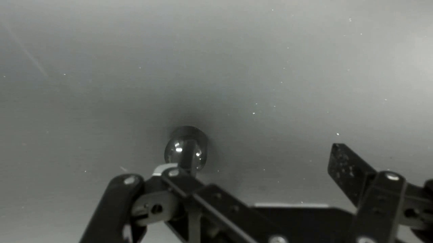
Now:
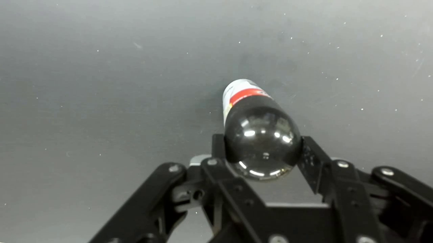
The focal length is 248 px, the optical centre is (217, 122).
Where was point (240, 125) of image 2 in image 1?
moved
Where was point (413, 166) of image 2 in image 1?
out of view
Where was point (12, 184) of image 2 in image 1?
out of view
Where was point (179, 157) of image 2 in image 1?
out of view
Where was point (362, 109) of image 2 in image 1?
hidden
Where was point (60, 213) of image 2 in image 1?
out of view
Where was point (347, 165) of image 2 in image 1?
on the gripper
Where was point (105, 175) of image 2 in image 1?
out of view
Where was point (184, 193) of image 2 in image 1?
on the gripper
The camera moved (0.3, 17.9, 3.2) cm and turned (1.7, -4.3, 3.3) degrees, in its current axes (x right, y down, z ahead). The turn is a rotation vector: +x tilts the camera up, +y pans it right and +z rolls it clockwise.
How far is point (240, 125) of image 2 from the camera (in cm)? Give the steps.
Same point in image 1: it moved, so can't triangulate
Depth by eye ~ 15.6 cm
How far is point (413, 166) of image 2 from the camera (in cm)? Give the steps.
Same point in image 1: out of view, so can't triangulate
Depth by eye ~ 36.2 cm
